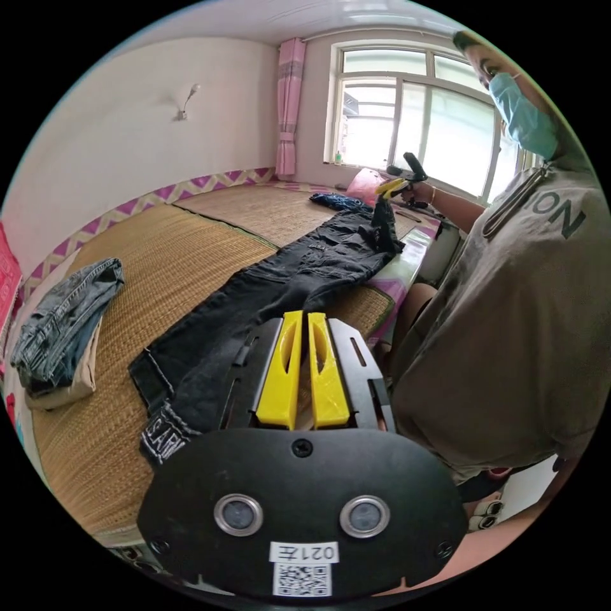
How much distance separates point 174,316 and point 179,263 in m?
0.245

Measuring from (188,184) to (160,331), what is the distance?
2261mm

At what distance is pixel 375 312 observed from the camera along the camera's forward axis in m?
0.364

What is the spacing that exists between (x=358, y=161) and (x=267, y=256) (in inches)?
88.40

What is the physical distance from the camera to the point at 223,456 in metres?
0.041

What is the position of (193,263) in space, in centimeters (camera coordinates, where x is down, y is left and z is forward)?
(-14.1, 35.1, 47.3)

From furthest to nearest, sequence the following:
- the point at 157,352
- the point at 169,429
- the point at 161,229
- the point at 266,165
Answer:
the point at 266,165
the point at 161,229
the point at 157,352
the point at 169,429

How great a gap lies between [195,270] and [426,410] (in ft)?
2.170

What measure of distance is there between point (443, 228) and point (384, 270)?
5.138 ft

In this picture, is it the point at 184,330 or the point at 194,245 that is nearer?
the point at 184,330

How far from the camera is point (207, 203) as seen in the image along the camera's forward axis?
3.836ft

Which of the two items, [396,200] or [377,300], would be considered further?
[396,200]

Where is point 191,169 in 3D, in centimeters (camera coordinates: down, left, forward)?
(-166.4, 138.1, 145.3)

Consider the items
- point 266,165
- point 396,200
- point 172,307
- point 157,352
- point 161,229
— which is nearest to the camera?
point 157,352

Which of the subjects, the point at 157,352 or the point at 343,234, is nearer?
the point at 157,352

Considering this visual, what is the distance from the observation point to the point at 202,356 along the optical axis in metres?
0.260

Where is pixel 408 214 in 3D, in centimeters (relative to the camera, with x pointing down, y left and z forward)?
(-77.2, -82.3, 120.0)

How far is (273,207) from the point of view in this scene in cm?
100.3

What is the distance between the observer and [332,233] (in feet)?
2.230

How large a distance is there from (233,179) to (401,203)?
2.112 metres

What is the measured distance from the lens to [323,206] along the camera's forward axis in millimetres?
1073

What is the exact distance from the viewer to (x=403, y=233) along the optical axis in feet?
2.734

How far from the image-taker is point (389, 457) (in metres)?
0.041
